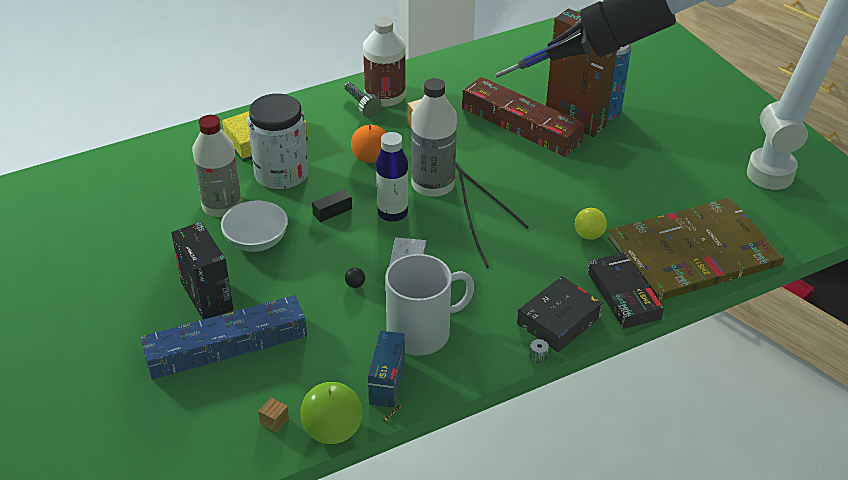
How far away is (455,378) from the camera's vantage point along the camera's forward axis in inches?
56.95

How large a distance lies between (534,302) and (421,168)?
0.980 ft

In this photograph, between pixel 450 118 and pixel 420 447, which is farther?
pixel 420 447

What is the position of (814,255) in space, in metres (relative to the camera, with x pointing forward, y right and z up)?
(1.620, 0.560, -0.022)

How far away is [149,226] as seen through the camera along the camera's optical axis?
1.656 metres

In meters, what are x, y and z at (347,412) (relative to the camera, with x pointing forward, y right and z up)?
(1.332, -0.090, -0.203)

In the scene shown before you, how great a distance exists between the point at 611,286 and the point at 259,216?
20.42 inches

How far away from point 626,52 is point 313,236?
22.49 inches

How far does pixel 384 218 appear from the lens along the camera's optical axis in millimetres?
1668

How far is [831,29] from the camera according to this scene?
155.2 cm

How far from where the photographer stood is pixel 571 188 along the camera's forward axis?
5.663 feet

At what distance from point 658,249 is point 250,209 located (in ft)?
1.940

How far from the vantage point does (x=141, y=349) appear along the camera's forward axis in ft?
4.854

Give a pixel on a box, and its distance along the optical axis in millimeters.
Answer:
(523, 116), 1796 millimeters

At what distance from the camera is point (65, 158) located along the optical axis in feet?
5.812

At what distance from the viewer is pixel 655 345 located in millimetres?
2566

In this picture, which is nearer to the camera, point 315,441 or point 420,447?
point 315,441

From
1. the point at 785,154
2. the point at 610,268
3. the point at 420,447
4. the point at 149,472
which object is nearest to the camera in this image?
the point at 149,472

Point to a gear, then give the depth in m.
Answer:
[538, 351], 1.454 m
